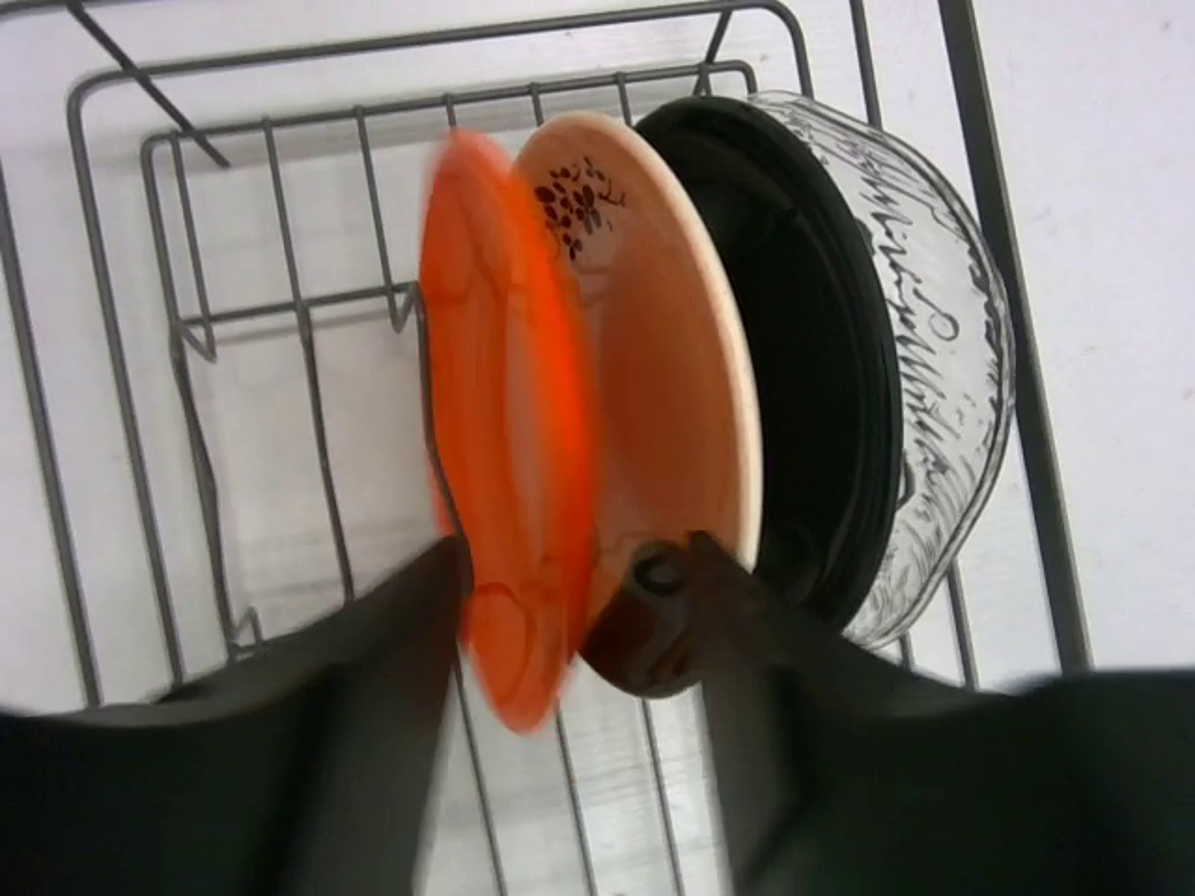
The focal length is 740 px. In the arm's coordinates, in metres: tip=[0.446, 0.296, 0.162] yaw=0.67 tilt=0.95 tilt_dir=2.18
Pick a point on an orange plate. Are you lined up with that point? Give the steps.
Orange plate: at (512, 400)
Spot straight below the gripper: (573, 546)
Gap right in the picture ≈ -0.013 m
Gap up in the picture ≈ 0.033 m
Picture right, in the arm's axes = (cos(yaw), sin(yaw)) = (cos(0.67), sin(0.67)) = (0.784, 0.621)
Picture up, in the arm's axes = (-sin(yaw), cos(yaw)) = (-0.621, 0.784)
Move = gap right × picture right + gap up × picture up = -0.013 × (0.784, 0.621) + 0.033 × (-0.621, 0.784) = (-0.031, 0.018) m
New position = tip + move = (0.446, 0.296) + (-0.031, 0.018) = (0.415, 0.314) m
Length of the move = √((-0.031)² + 0.018²) = 0.036 m
Lined up (within 0.02 m)? 0.036 ≥ 0.02, so no
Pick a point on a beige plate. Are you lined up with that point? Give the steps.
Beige plate: at (678, 406)
Spot straight below the gripper: (573, 546)
Gap right in the picture ≈ 0.022 m
Gap up in the picture ≈ 0.029 m
Picture right, in the arm's axes = (cos(yaw), sin(yaw)) = (cos(0.67), sin(0.67)) = (0.784, 0.621)
Picture up, in the arm's axes = (-sin(yaw), cos(yaw)) = (-0.621, 0.784)
Move = gap right × picture right + gap up × picture up = 0.022 × (0.784, 0.621) + 0.029 × (-0.621, 0.784) = (-0.001, 0.036) m
New position = tip + move = (0.446, 0.296) + (-0.001, 0.036) = (0.445, 0.332) m
Length of the move = √((-0.001)² + 0.036²) = 0.036 m
Lined up (within 0.02 m)? 0.036 ≥ 0.02, so no
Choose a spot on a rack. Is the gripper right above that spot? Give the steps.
Rack: at (189, 144)
Spot straight below the gripper: (573, 546)
Gap right in the picture ≈ -0.133 m
Gap up in the picture ≈ 0.140 m
Picture right, in the arm's axes = (cos(yaw), sin(yaw)) = (cos(0.67), sin(0.67)) = (0.784, 0.621)
Picture up, in the arm's axes = (-sin(yaw), cos(yaw)) = (-0.621, 0.784)
Move = gap right × picture right + gap up × picture up = -0.133 × (0.784, 0.621) + 0.140 × (-0.621, 0.784) = (-0.191, 0.027) m
New position = tip + move = (0.446, 0.296) + (-0.191, 0.027) = (0.255, 0.323) m
Length of the move = √((-0.191)² + 0.027²) = 0.193 m
Lined up (within 0.02 m)? 0.193 ≥ 0.02, so no
